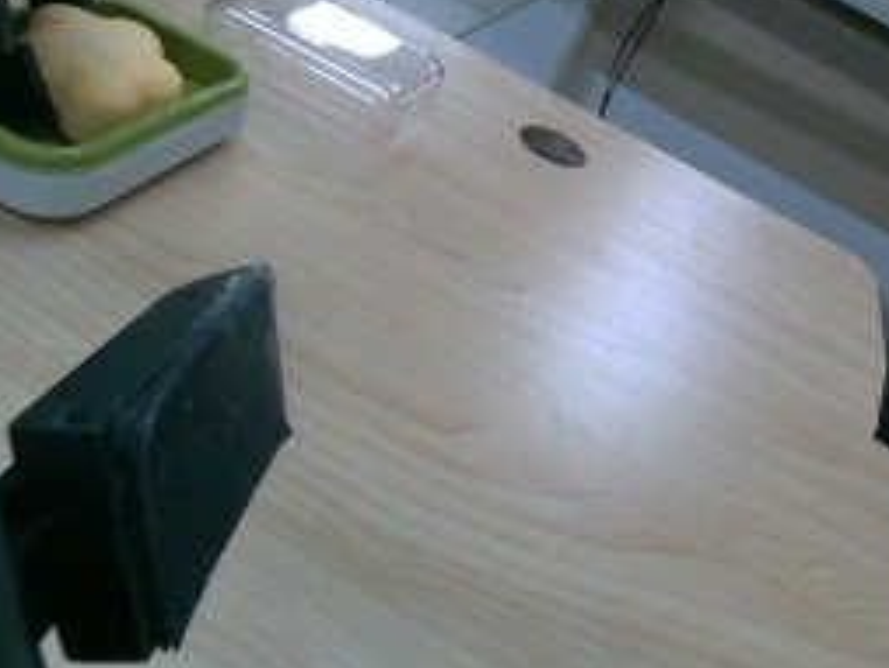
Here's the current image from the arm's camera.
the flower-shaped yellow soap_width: 47 mm
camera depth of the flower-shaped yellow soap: 302 mm
